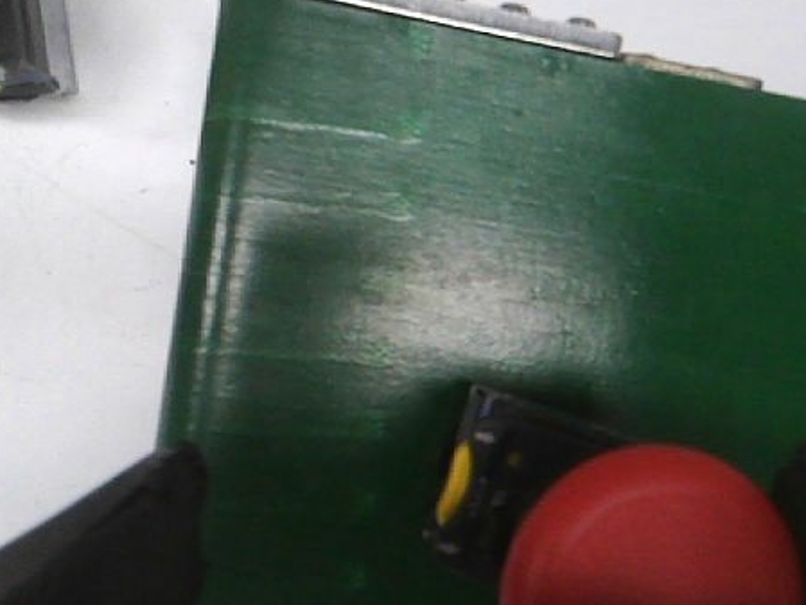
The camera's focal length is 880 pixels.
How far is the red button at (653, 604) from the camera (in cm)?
11.4
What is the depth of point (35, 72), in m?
0.199
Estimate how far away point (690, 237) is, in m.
0.185
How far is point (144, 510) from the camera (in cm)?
10.7
